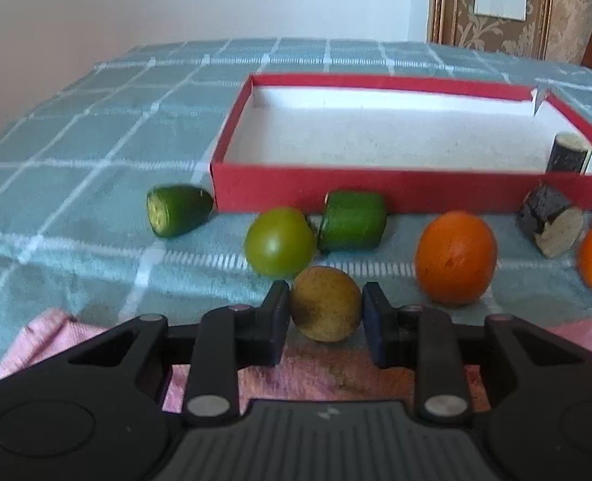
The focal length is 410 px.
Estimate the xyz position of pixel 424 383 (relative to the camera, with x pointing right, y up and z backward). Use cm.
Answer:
(2.4, -2.8, -7.1)

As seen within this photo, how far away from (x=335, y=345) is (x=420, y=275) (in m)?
0.05

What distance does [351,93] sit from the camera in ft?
1.22

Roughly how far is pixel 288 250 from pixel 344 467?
142mm

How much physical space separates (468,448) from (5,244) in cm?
27.7

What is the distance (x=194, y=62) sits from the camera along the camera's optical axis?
544 mm

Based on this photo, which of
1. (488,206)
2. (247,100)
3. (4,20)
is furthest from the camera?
(4,20)

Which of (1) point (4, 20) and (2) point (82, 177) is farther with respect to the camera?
(1) point (4, 20)

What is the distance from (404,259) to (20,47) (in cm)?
99.4

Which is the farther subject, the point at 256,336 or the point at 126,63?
the point at 126,63

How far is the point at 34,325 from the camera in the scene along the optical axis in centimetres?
15.4

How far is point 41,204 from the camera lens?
0.26 metres

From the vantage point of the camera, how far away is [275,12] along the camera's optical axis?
819 mm

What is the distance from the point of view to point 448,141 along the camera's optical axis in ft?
1.06

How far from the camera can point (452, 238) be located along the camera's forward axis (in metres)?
0.17

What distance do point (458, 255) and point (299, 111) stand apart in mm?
249

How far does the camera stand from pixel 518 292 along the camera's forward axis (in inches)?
7.45

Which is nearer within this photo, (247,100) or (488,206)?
(488,206)

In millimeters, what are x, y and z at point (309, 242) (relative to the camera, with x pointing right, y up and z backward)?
(6, -1, -196)

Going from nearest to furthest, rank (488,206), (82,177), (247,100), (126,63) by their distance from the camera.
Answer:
(488,206) < (82,177) < (247,100) < (126,63)

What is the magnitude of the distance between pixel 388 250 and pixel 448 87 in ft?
0.79

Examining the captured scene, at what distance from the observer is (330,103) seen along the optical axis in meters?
0.38

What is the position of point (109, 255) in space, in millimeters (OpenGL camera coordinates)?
(-108, -11, -217)
